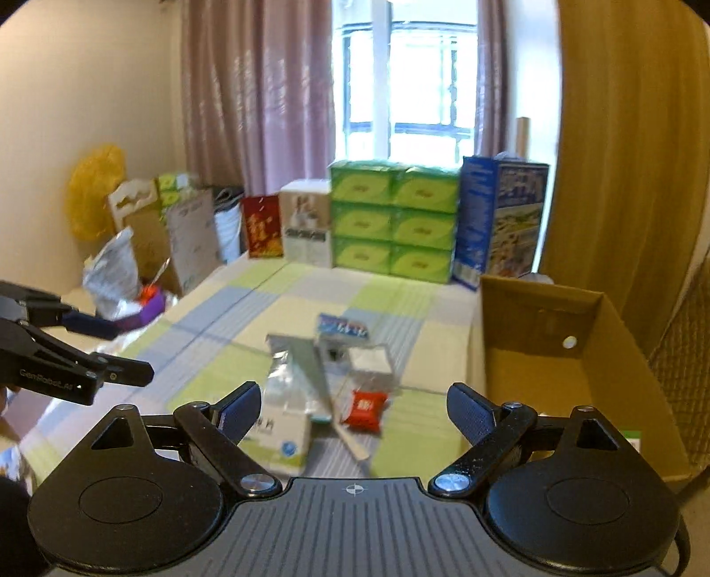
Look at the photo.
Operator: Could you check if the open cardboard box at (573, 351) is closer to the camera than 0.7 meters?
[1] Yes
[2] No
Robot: 1
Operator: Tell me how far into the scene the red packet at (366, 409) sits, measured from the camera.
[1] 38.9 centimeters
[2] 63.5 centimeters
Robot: 1
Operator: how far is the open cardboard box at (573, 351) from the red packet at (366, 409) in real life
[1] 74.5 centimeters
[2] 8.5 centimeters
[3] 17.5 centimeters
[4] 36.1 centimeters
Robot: 4
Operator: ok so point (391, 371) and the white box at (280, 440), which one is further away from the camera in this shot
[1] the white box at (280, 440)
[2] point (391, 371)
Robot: 2
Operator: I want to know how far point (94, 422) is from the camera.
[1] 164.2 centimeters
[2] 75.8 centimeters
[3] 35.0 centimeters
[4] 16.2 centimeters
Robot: 3
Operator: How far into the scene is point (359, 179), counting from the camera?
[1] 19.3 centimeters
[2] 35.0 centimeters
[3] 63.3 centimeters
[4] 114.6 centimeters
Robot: 3
